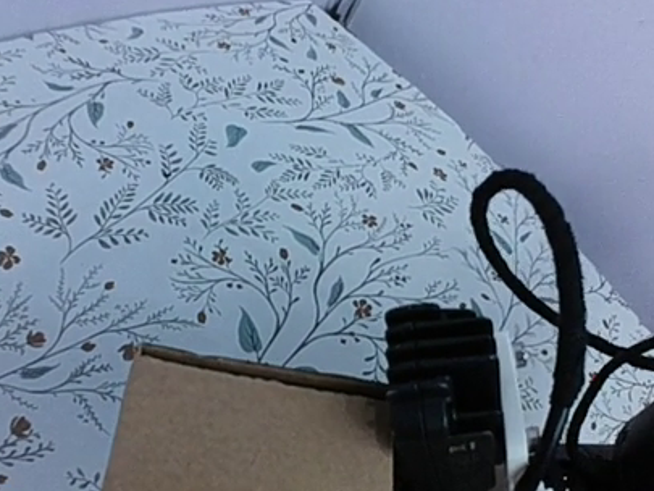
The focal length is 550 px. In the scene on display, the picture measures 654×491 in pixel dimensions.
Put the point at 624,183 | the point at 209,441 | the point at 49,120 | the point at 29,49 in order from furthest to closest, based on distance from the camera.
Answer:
the point at 624,183 > the point at 29,49 > the point at 49,120 > the point at 209,441

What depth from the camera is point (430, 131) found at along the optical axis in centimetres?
58.5

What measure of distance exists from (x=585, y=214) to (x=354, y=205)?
325 mm

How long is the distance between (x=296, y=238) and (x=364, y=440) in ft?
0.987

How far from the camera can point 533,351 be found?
436 mm

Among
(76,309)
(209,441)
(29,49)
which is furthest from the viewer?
(29,49)

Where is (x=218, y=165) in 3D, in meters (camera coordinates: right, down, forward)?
(-0.084, -0.063, 0.423)

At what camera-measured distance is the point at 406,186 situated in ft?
1.653

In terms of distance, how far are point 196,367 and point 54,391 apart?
0.201 m

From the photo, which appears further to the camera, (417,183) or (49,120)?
(417,183)

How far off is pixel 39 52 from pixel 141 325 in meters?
0.288

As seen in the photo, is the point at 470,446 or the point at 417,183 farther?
the point at 417,183

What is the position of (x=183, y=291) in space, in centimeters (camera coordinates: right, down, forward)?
(-9.1, 2.9, 34.0)

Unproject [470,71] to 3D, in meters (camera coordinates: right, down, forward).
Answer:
(0.179, -0.219, 0.653)

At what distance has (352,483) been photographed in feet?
0.346

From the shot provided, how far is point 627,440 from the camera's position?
16.6 centimetres

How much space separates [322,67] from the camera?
582 millimetres

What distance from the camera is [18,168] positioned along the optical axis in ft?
1.133

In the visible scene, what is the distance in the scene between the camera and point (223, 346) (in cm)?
32.7

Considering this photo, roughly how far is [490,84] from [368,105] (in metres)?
0.181

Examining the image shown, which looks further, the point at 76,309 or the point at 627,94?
the point at 627,94

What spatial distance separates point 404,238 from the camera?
456 mm

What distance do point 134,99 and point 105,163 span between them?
84mm
